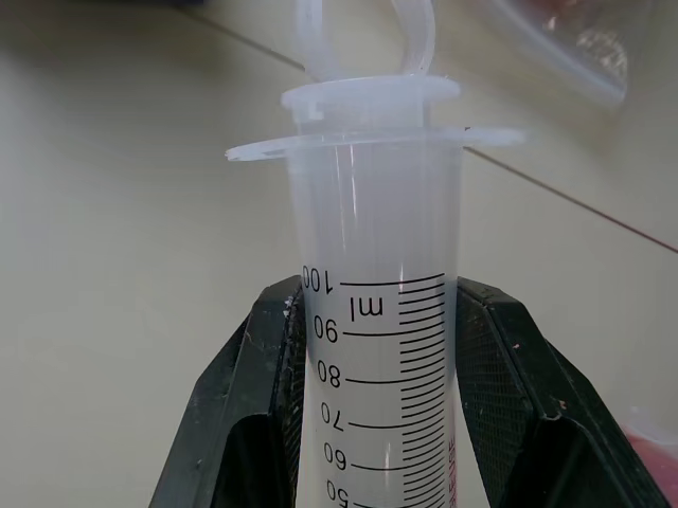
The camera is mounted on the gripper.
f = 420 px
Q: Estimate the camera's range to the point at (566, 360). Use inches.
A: Its depth is about 2.6 in.
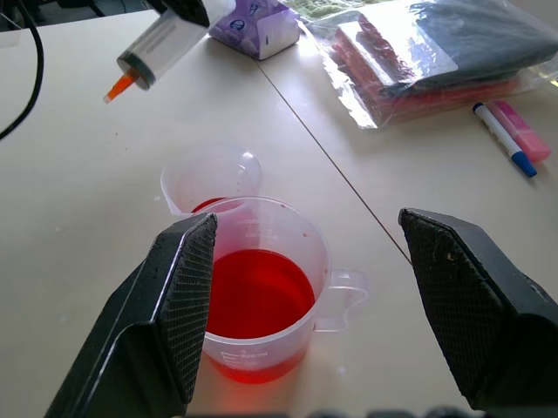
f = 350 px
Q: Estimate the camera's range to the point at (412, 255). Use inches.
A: Its depth is about 3.8 in.
